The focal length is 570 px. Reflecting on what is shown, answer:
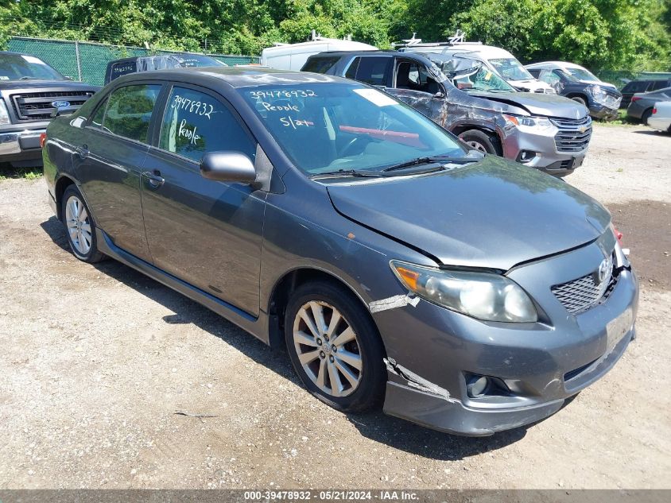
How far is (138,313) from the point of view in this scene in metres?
4.38

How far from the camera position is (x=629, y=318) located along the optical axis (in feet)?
10.1

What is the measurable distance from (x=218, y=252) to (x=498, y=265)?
1785mm

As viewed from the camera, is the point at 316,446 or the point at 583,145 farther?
the point at 583,145

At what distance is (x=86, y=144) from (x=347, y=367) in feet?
10.4

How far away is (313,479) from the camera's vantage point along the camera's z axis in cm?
273

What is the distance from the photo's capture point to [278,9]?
27.1 metres

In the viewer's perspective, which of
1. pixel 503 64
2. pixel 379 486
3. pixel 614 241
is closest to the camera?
pixel 379 486

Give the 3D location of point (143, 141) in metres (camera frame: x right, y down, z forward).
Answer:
(-1.42, -0.81, 4.22)

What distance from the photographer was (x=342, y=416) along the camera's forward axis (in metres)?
3.17

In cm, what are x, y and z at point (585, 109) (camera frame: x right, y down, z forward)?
(379, -215, 861)

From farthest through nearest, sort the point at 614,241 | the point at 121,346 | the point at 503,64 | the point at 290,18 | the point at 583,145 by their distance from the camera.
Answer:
1. the point at 290,18
2. the point at 503,64
3. the point at 583,145
4. the point at 121,346
5. the point at 614,241

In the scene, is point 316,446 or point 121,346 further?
point 121,346

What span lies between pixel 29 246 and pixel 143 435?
11.8 feet

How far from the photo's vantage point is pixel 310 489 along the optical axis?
267 centimetres

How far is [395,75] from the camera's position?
899 centimetres

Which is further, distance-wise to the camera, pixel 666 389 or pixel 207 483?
pixel 666 389

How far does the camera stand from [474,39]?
26254 millimetres

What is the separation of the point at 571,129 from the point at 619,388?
5383 mm

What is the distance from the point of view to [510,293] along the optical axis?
2.61 meters

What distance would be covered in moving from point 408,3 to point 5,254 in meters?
29.1

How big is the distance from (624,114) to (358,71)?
54.1 feet

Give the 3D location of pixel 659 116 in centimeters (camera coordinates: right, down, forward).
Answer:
(914, -381, 1605)
